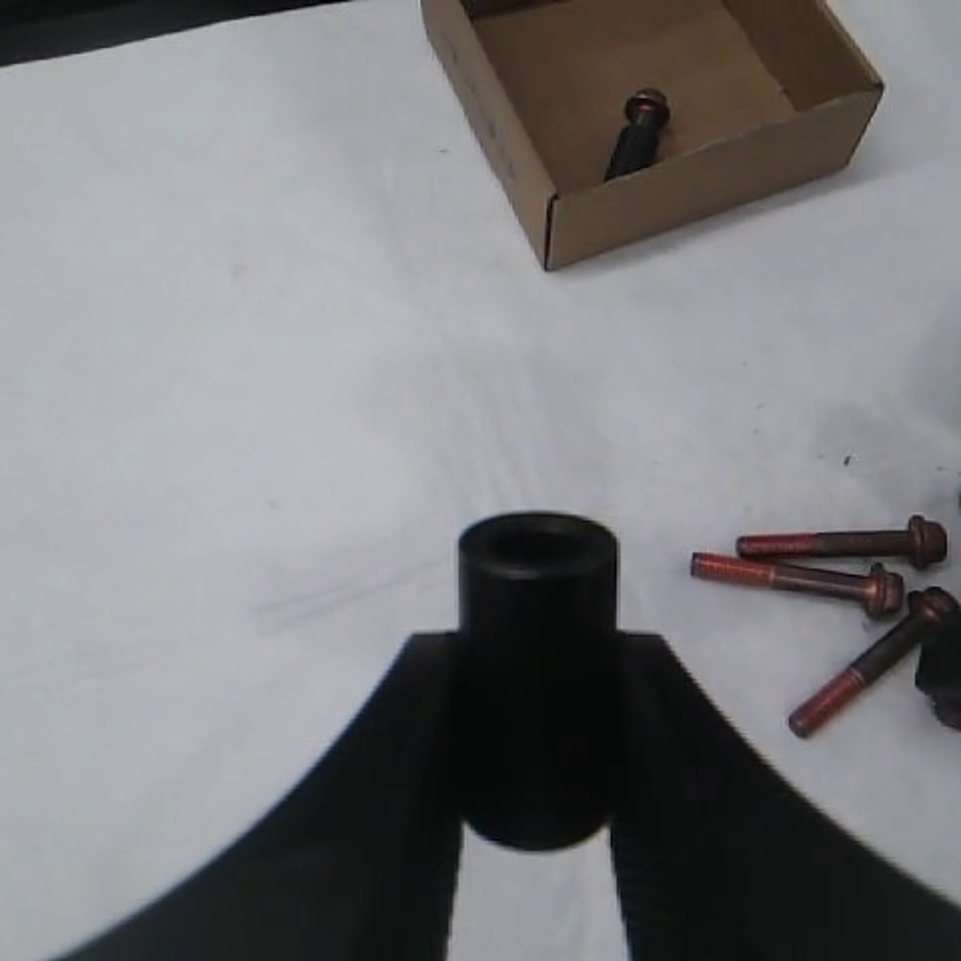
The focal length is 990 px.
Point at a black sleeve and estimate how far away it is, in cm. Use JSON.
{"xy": [539, 671], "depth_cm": 10.4}
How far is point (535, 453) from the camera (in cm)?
37.4
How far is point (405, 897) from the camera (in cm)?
7.3
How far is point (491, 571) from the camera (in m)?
0.104
